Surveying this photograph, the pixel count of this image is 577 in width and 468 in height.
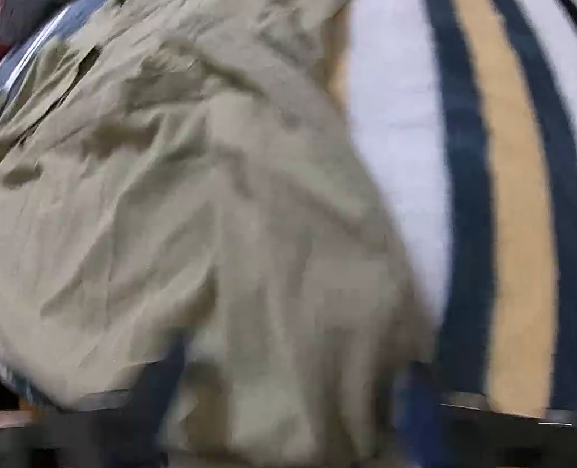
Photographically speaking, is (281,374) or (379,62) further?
(379,62)

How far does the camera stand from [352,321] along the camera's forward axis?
0.092 meters

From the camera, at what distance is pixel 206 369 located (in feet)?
0.328

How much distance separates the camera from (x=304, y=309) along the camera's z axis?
0.315 feet

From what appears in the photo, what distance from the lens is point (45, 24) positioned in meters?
0.561

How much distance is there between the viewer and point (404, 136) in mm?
116

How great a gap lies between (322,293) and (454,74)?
0.330ft

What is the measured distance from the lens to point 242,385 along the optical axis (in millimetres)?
95

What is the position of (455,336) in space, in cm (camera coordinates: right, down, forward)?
(4.7, 2.9, 8.7)

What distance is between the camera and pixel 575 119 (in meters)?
0.091

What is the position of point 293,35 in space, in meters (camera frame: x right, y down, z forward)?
(0.003, -0.099, 0.153)

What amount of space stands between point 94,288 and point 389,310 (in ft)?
0.390

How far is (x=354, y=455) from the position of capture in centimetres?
8.1

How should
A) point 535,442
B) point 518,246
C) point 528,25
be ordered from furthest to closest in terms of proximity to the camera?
point 528,25
point 518,246
point 535,442

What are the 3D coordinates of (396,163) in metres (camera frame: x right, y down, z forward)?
(0.037, -0.024, 0.114)

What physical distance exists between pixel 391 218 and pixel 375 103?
49 millimetres

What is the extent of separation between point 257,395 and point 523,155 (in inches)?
4.53

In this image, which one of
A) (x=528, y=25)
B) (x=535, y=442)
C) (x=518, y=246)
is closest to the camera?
(x=535, y=442)

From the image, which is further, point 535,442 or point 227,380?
point 227,380

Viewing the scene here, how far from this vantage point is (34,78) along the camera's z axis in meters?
0.290

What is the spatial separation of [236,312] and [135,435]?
0.049m

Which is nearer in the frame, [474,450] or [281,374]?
[474,450]
